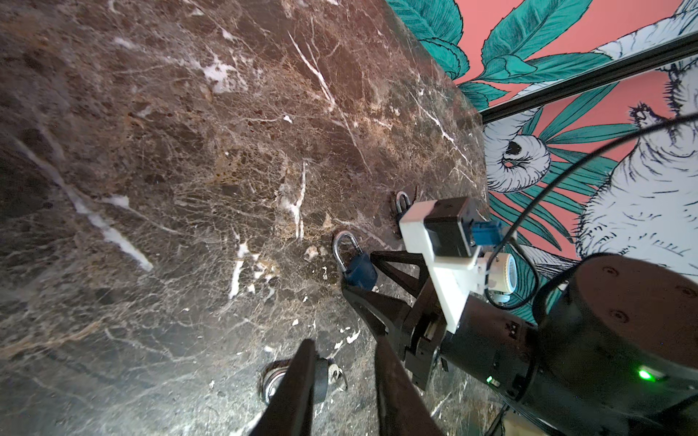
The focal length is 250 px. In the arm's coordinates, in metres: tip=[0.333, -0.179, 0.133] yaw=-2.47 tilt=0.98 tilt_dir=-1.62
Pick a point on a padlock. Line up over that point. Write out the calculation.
Padlock: pixel (360, 273)
Going straight down, the gripper lands at: (222, 312)
Offset right in the image: about 0.134 m
Offset up in the image: about 0.022 m
Image right, in the arm's axes = (cos(yaw), sin(yaw)) = (cos(-2.47), sin(-2.47)) = (-0.783, -0.622)
Image up, in the arm's axes = (-sin(yaw), cos(yaw)) = (0.622, -0.783)
Move = offset right * image right + offset up * image up = 0.134 * (-0.783, -0.622) + 0.022 * (0.622, -0.783) = (-0.091, -0.101) m
Target = tip + move = (0.333, -0.179) + (-0.091, -0.101) = (0.242, -0.280) m
Length of the move = sqrt((-0.091)^2 + (-0.101)^2) = 0.136 m
Already lined up (within 0.02 m)? 0.136 >= 0.02, so no
